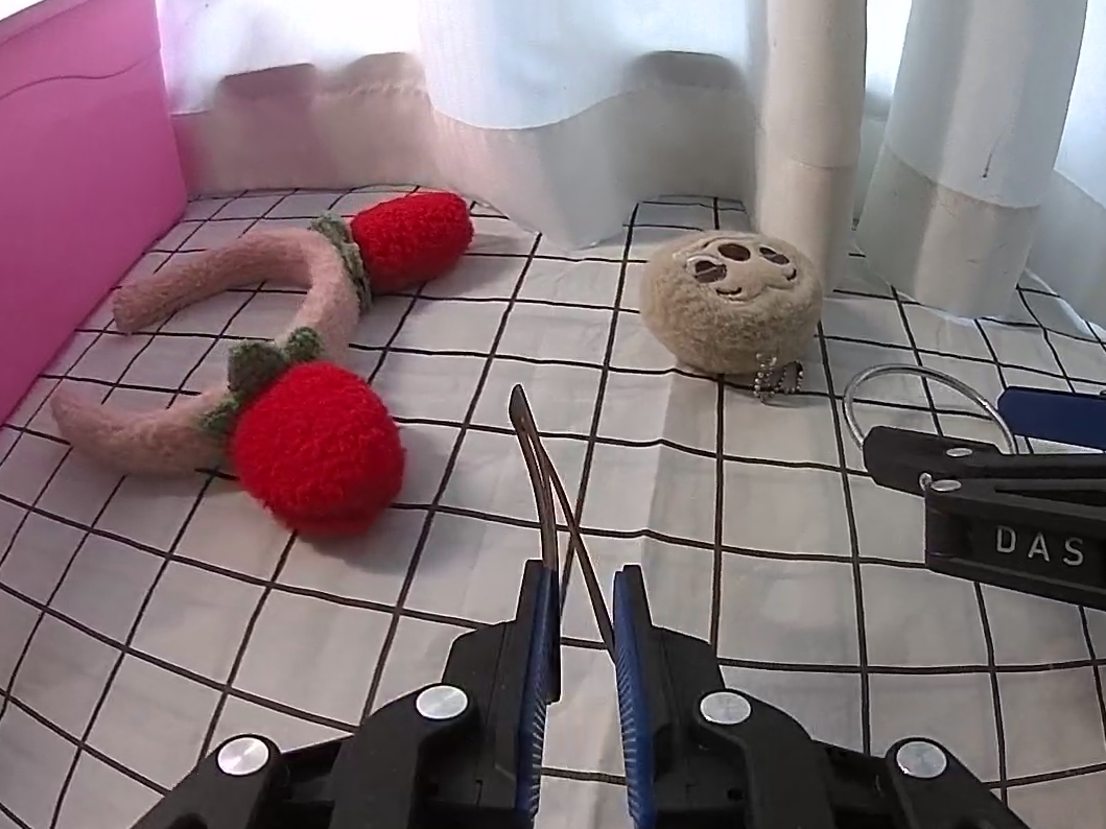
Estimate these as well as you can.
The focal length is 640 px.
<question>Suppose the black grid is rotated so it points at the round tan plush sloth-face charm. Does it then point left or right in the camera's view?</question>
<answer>right</answer>
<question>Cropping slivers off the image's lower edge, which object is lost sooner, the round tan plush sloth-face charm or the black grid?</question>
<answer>the black grid</answer>
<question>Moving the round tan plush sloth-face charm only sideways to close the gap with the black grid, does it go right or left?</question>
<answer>left</answer>
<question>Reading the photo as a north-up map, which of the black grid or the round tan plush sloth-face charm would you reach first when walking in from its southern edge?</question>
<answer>the black grid</answer>
